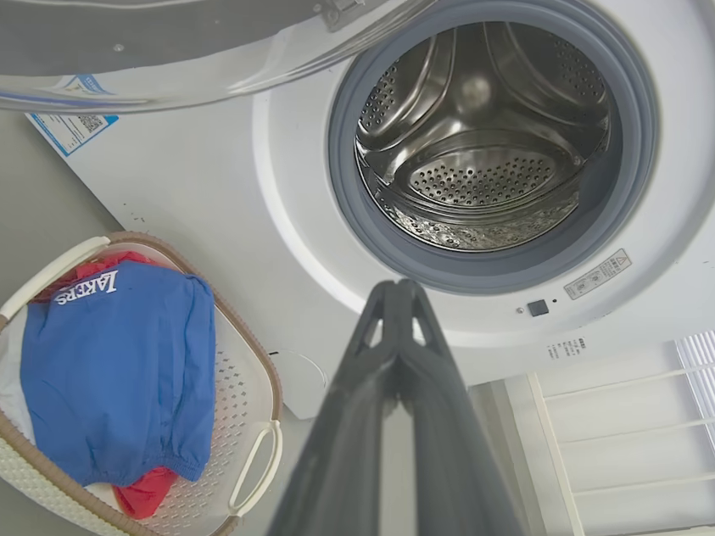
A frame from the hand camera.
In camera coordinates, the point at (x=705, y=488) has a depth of 125.2 cm.
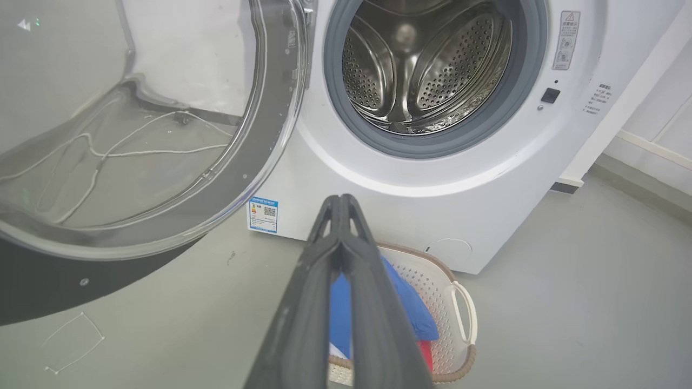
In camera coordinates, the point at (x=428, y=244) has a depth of 63.6 cm.
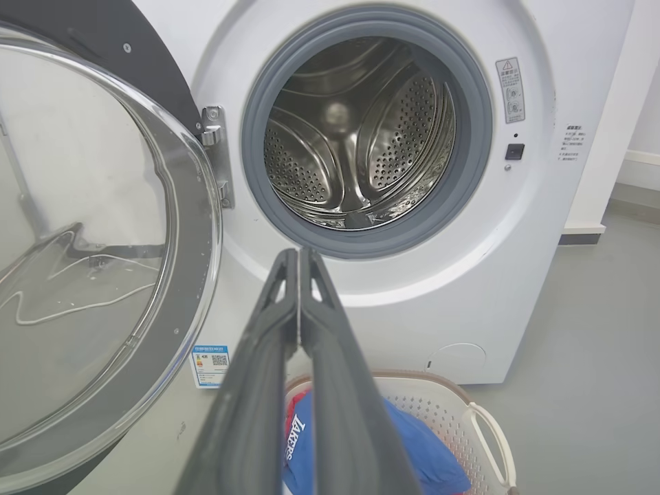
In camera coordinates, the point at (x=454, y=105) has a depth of 46.7 cm.
